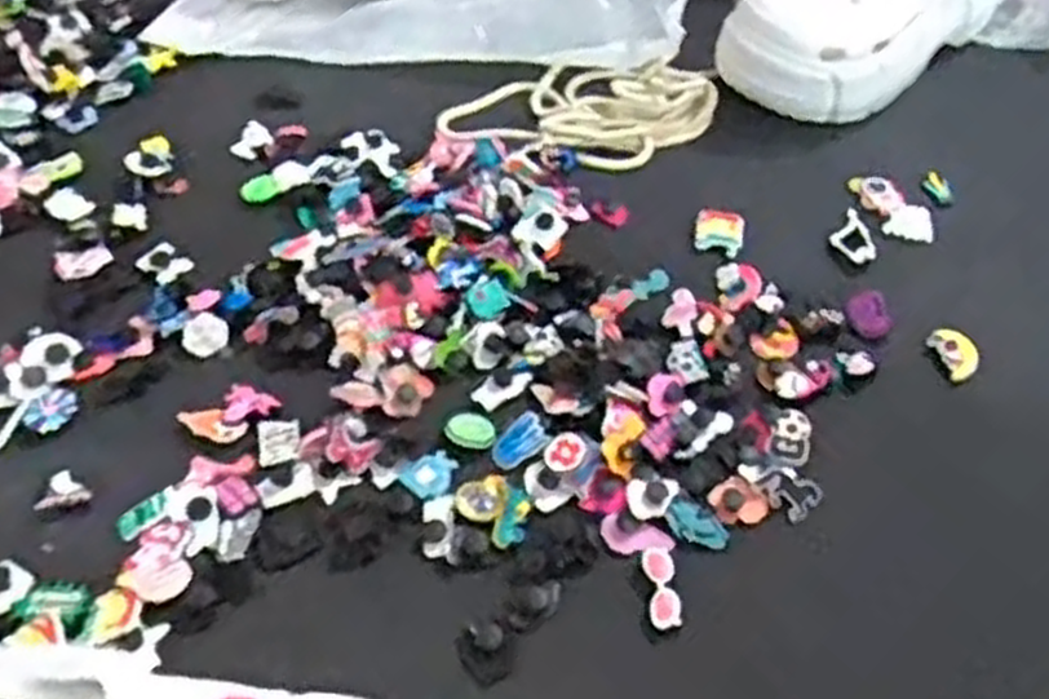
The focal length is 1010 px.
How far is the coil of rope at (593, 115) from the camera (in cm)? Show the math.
Edge pixels: (434, 128), (715, 110)
Physical size ~ 19.1 cm
Size in pixels = sqrt((715 - 434)**2 + (128 - 110)**2) = 282 px
Depth = focal length * physical size / size in pixels = 1010 * 19.1 / 282 = 68.4 cm
